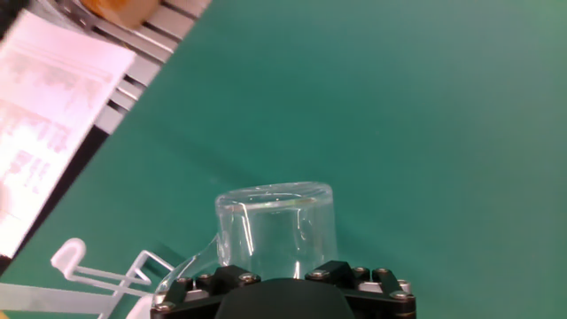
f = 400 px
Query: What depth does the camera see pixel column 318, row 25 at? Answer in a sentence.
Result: From the lens, pixel column 318, row 25 is about 0.508 meters away.
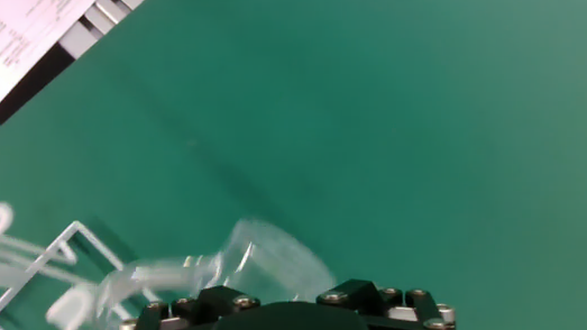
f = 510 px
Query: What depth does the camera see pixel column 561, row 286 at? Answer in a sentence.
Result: From the lens, pixel column 561, row 286 is about 0.428 meters away.
